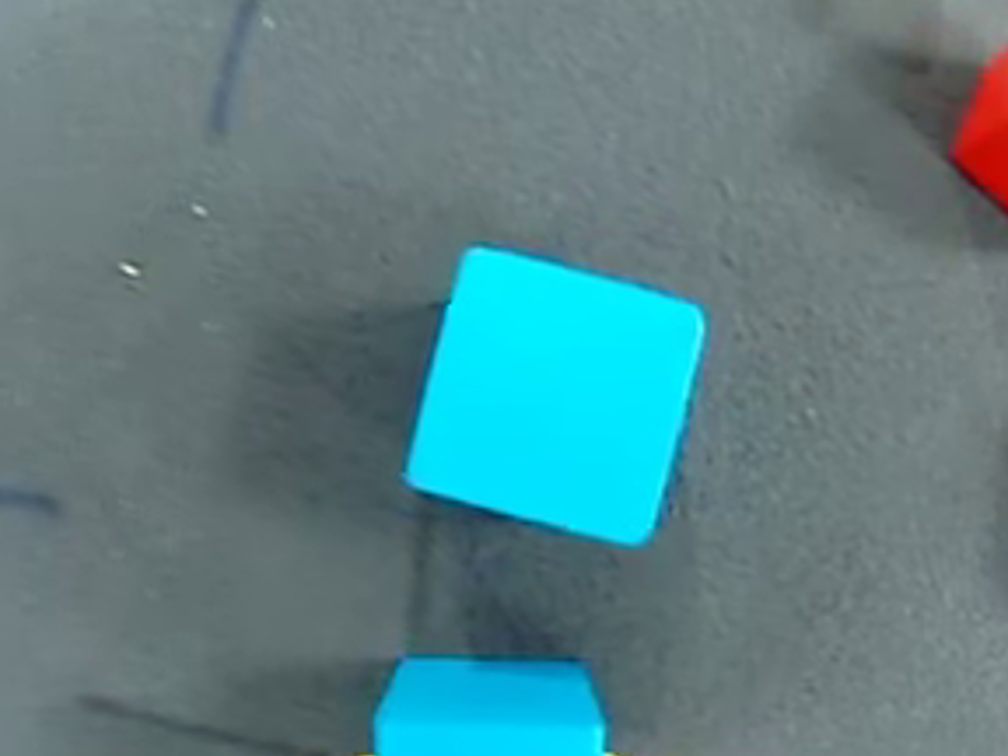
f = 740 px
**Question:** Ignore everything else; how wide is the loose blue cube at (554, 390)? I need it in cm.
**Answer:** 3.0 centimetres

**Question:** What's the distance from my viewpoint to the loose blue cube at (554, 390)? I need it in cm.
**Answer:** 8.5 centimetres

